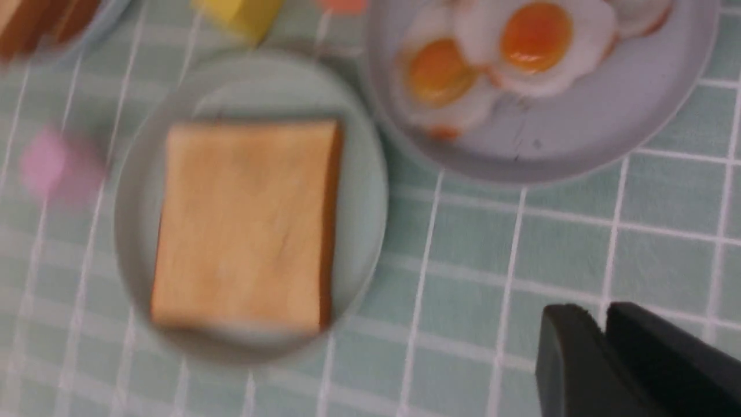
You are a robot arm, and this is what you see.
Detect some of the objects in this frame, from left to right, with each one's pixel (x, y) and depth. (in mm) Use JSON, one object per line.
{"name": "pink block", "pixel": [54, 167], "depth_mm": 358}
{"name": "gray plate", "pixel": [62, 57], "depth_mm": 395}
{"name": "bread slice", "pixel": [246, 234], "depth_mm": 321}
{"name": "light green plate", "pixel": [261, 85], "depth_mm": 346}
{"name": "fried egg", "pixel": [436, 90], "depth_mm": 309}
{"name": "fried egg", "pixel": [531, 48], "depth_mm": 291}
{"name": "gray plate", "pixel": [608, 113], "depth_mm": 285}

